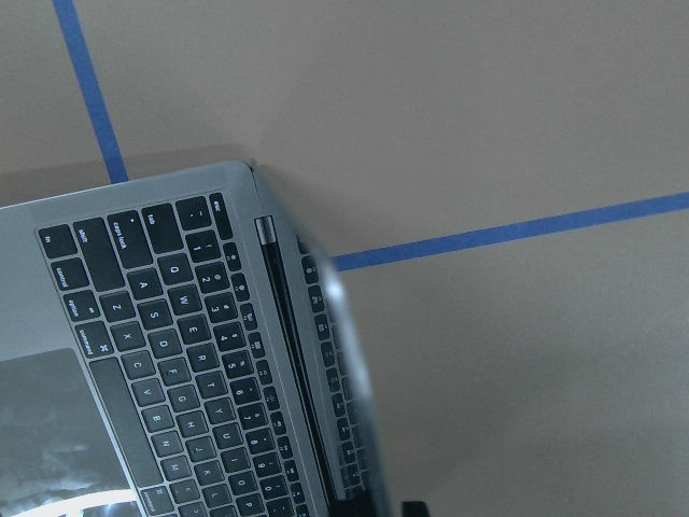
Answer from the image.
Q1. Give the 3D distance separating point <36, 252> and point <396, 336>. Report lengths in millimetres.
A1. 208

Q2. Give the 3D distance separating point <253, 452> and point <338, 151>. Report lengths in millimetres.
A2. 186

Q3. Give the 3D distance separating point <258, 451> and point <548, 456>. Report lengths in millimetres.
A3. 196

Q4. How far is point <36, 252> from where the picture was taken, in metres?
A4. 0.266

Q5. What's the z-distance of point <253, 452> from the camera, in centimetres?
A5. 30.2

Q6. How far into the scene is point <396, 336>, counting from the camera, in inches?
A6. 12.1

